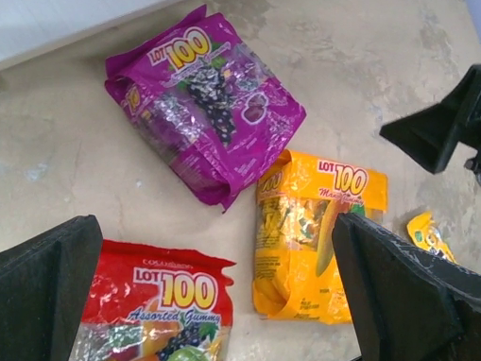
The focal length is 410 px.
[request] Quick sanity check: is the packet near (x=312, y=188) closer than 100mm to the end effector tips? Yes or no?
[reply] No.
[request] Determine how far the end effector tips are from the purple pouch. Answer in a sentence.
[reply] From the end effector fingertips to the purple pouch it is 247mm.
